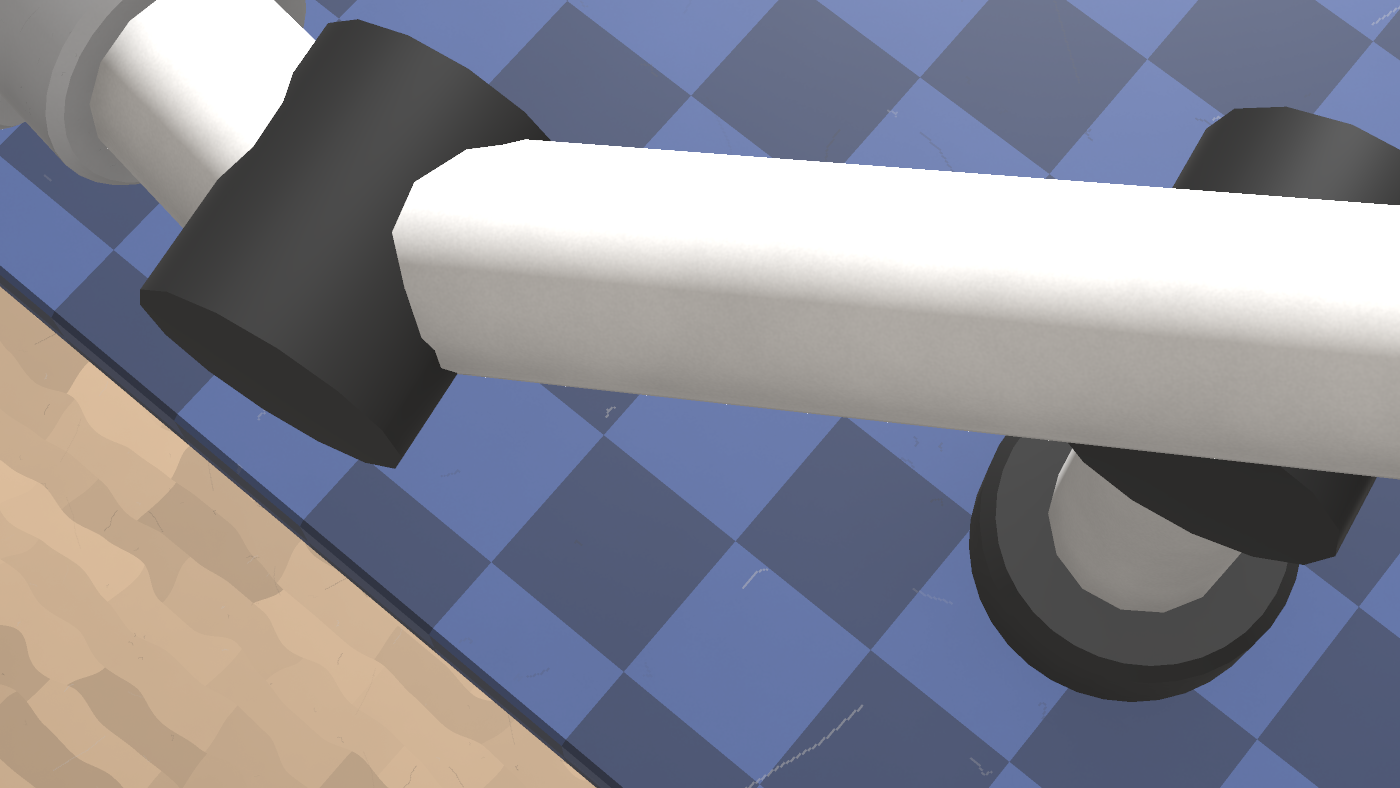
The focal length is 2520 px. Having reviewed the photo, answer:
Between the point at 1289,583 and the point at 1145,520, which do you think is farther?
the point at 1289,583

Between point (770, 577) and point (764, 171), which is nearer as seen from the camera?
point (764, 171)

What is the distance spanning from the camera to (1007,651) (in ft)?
2.40

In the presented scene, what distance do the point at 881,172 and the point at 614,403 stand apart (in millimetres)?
243

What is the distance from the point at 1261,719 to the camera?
2.380 ft

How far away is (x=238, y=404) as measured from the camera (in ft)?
2.46

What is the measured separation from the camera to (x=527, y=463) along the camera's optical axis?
2.450 feet

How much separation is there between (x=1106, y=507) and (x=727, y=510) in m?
0.14

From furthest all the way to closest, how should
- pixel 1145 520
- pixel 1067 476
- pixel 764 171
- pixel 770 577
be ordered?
pixel 770 577 > pixel 1067 476 > pixel 1145 520 > pixel 764 171

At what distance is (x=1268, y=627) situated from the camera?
0.70 meters

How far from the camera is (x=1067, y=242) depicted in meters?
0.49

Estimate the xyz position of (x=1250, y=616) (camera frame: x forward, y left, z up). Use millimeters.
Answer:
(699, -153, -62)

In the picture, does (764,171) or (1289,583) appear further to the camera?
(1289,583)

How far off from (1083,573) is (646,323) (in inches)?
8.45

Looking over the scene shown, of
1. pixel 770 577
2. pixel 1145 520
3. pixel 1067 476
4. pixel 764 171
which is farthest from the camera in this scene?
pixel 770 577

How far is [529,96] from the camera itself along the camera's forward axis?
0.78 meters

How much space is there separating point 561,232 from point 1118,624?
0.799 feet

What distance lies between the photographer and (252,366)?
0.56m

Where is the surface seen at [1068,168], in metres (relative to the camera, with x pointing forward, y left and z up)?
(0.778, -0.114, 0.070)

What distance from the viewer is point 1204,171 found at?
55.3 cm

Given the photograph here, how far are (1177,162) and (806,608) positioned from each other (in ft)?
0.60

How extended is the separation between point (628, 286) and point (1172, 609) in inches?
9.59

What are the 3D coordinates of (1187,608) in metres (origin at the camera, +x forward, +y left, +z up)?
(0.699, -0.135, -0.059)
